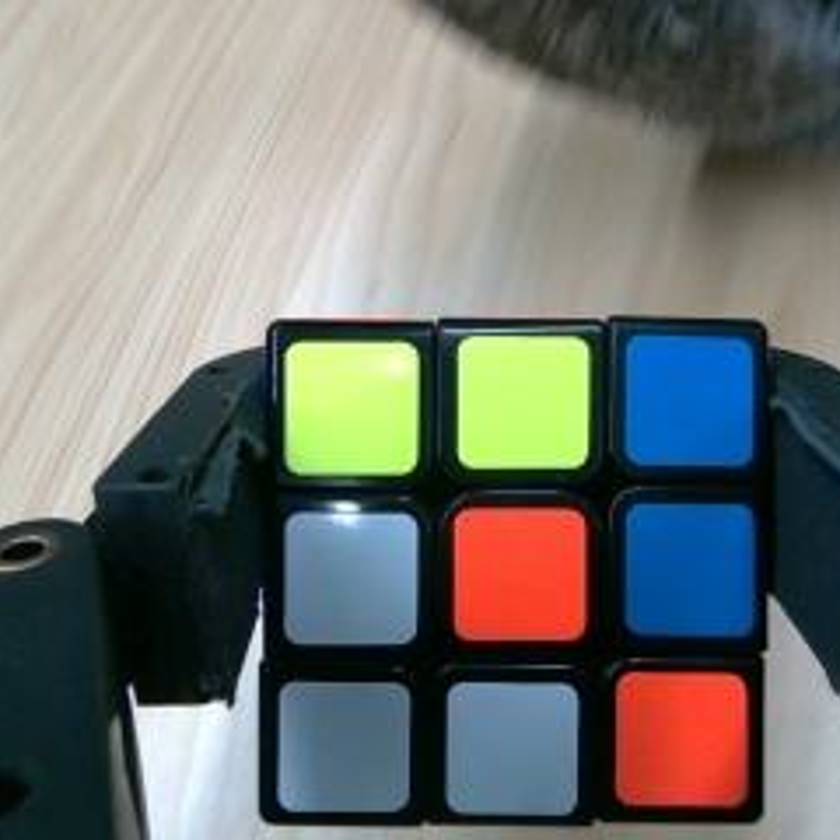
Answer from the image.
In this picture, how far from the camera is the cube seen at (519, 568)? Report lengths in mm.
91
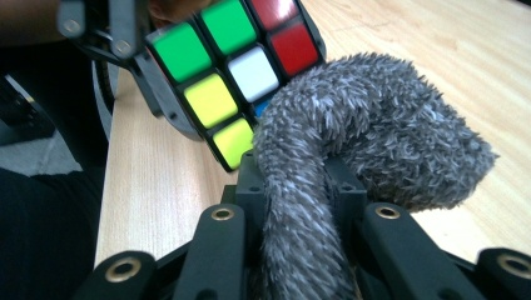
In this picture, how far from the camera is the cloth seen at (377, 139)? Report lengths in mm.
79
